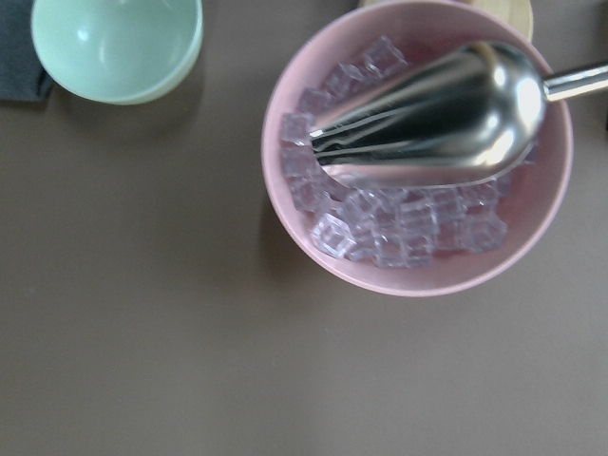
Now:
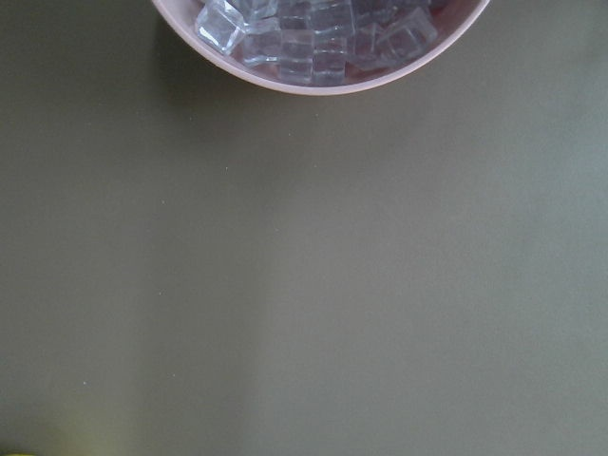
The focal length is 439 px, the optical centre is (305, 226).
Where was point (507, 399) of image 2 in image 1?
out of view
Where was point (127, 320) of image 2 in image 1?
out of view
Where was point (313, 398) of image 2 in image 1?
out of view
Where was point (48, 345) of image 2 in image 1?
out of view
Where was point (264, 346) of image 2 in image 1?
out of view
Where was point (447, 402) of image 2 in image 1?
out of view
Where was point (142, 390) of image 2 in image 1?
out of view
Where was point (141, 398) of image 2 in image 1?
out of view
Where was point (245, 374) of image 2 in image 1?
out of view
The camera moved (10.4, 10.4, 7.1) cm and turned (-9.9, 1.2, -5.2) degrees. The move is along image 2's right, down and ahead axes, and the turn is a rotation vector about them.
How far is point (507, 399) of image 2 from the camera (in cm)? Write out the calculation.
Match in image 1: out of view, so can't triangulate
Depth by eye ≈ 32.4 cm
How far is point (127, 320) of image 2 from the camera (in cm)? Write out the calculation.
Match in image 1: out of view, so can't triangulate
Depth by eye ≈ 33.0 cm
